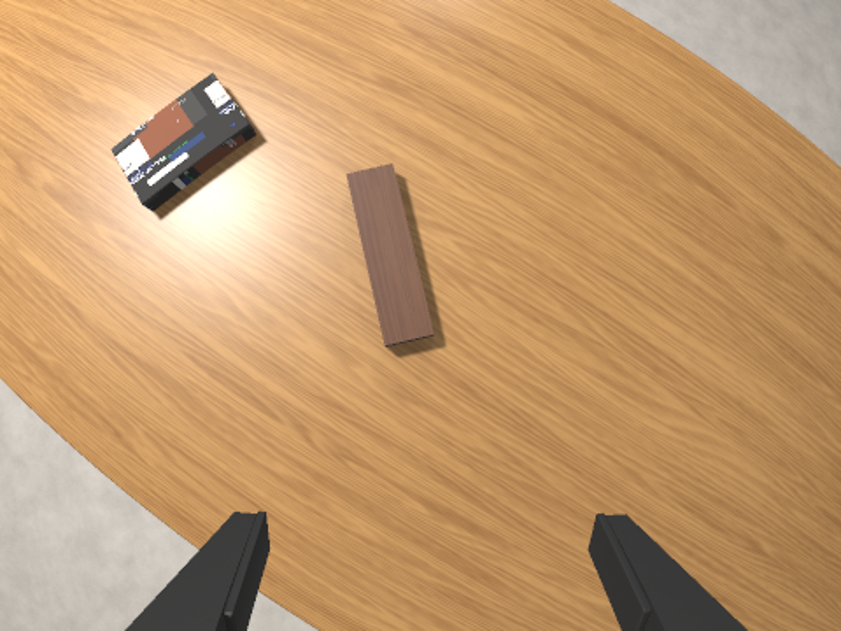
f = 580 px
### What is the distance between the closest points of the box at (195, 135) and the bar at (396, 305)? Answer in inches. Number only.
3

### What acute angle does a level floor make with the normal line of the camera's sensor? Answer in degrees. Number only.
83

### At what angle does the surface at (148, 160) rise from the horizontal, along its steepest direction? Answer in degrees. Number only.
0

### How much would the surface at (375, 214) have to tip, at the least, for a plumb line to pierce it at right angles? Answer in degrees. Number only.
0

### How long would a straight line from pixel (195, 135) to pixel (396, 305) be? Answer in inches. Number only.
8

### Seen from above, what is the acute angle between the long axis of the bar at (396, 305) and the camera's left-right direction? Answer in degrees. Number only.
77

